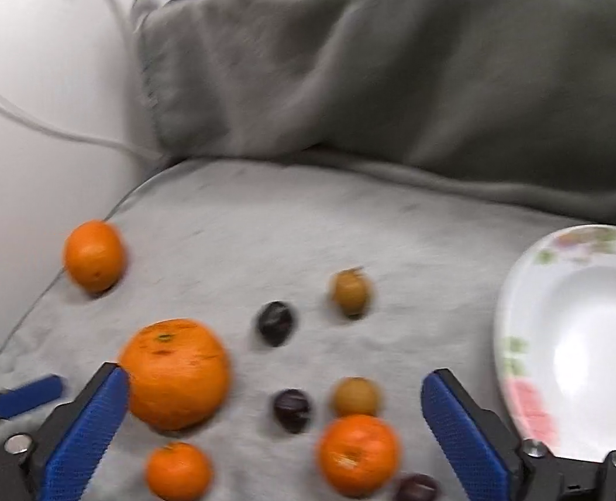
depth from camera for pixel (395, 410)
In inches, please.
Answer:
Looks like 7.2 inches.
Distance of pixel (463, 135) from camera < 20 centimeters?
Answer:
no
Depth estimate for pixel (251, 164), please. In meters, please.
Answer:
Looks like 0.388 meters.
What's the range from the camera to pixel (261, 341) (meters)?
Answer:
0.235 meters or so.
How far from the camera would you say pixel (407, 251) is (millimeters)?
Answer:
Maybe 259 millimeters.
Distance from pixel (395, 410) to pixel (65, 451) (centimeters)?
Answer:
About 16.8 centimeters, straight-line.
